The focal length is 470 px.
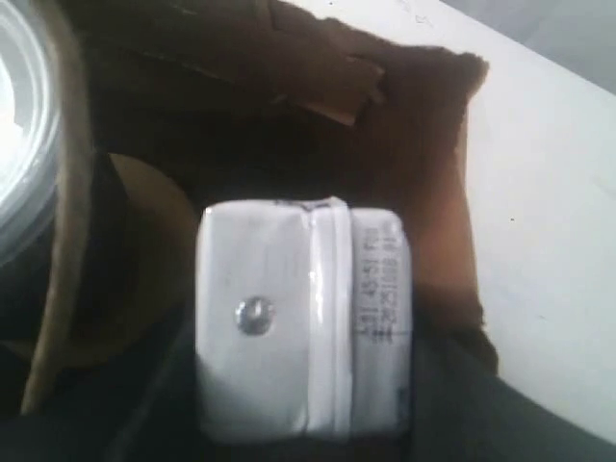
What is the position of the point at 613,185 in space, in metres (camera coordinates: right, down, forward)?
(0.291, -0.023, 0.454)

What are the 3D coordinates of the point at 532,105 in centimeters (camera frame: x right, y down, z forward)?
(22.5, -10.4, 47.7)

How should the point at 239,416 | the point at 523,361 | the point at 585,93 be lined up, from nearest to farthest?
the point at 239,416, the point at 523,361, the point at 585,93

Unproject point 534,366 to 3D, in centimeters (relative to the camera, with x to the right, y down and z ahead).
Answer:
(18.2, 12.5, 38.2)

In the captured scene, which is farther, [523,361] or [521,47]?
[521,47]

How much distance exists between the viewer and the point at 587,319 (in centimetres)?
40.2

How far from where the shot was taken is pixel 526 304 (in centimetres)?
40.0

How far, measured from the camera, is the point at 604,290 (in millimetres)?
414

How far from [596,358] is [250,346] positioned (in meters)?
0.399

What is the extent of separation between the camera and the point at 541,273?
16.20 inches

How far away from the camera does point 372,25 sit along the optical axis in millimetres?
488

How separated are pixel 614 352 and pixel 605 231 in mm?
108

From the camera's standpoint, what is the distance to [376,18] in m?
0.492

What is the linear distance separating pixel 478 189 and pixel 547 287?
0.332ft

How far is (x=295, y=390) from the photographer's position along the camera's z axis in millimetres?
91

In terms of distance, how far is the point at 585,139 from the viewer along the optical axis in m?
0.470

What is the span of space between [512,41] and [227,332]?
51.5 cm

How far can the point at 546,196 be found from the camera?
1.444ft

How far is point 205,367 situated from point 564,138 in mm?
474

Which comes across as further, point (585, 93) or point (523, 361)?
point (585, 93)

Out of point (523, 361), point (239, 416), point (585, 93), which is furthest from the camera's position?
point (585, 93)

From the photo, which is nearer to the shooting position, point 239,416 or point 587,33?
point 239,416
